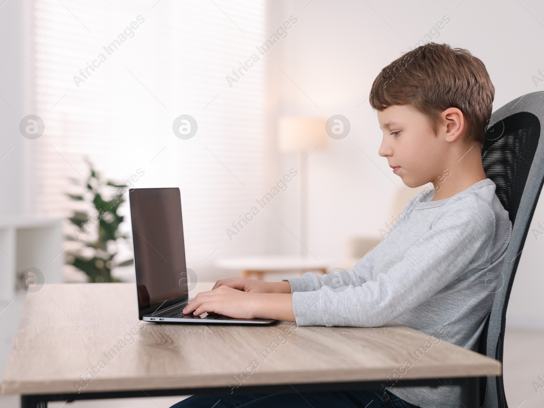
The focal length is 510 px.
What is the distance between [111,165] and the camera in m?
3.83

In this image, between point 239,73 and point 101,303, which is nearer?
point 101,303

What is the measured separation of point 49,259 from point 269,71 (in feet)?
10.0

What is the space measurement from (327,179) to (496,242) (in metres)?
4.00

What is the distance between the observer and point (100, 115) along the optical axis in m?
3.76

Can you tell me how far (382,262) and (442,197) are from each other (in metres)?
0.19

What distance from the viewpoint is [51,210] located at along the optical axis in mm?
3462

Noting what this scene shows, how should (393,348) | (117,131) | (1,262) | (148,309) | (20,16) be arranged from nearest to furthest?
(393,348), (148,309), (1,262), (20,16), (117,131)

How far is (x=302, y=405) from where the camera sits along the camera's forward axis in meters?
0.89

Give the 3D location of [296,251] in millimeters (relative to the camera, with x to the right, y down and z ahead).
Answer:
(252, 482, 5178)

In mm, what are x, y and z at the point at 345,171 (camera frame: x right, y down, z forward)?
(695, -306, 4808)

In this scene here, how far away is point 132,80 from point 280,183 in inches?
73.6

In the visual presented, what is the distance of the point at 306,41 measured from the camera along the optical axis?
502cm

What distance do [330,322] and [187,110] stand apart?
373cm

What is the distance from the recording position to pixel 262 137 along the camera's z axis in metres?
5.11

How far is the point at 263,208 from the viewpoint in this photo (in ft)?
16.9

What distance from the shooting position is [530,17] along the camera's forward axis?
4.01m

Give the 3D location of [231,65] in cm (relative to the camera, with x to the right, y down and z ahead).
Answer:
(-38, -130, 475)

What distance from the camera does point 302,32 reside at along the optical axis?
503cm

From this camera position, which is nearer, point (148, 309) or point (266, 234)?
point (148, 309)

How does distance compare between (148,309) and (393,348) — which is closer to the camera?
(393,348)

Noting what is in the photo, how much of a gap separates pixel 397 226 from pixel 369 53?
379 cm

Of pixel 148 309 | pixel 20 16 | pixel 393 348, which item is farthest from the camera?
pixel 20 16
